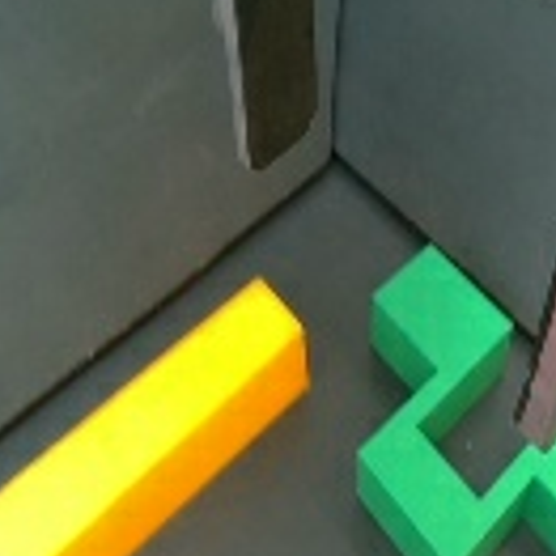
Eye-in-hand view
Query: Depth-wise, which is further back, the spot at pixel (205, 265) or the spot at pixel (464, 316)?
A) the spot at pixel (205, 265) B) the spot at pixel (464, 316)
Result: A)
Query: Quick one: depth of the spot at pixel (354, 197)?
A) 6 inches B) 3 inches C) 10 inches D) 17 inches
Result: D)
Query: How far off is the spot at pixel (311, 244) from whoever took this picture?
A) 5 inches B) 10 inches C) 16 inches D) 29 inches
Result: C)
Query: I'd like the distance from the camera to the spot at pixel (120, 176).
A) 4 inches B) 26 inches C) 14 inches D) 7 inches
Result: C)
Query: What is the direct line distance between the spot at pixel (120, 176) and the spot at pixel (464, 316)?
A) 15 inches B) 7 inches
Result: B)
